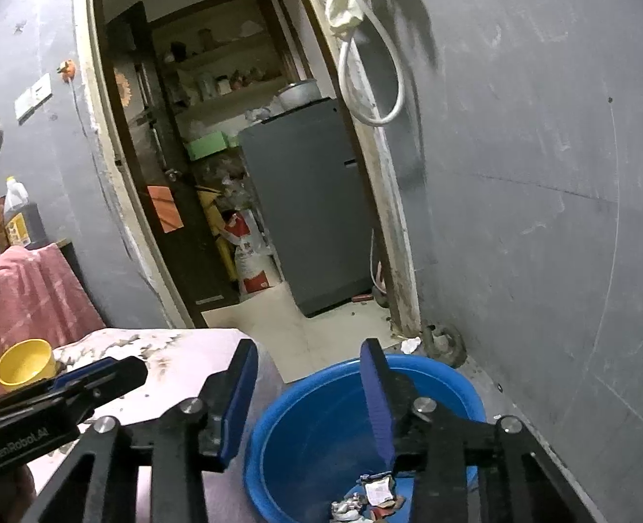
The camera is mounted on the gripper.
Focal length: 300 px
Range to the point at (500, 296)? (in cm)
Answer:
It's 62.2 centimeters away.
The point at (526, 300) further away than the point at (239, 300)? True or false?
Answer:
False
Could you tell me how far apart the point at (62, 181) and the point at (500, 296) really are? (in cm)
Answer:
124.3 centimeters
